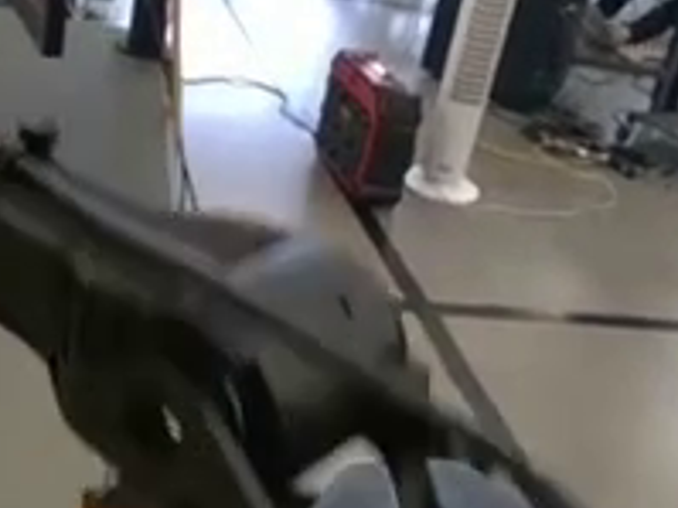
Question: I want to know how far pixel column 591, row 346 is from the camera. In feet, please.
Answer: 10 feet

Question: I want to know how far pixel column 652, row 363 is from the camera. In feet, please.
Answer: 10 feet

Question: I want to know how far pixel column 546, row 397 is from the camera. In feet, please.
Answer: 9 feet

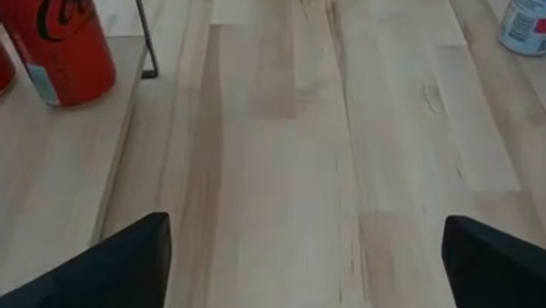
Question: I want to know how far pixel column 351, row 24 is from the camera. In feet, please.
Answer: 2 feet

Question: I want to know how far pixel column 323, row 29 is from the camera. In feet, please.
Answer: 2 feet

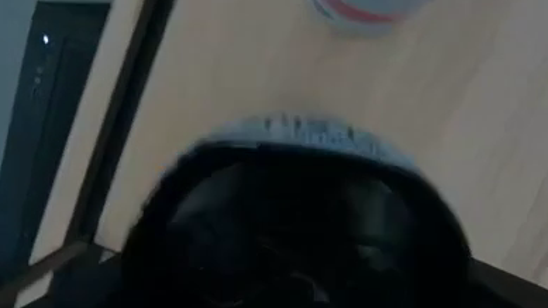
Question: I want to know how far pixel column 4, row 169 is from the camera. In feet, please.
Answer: 2 feet

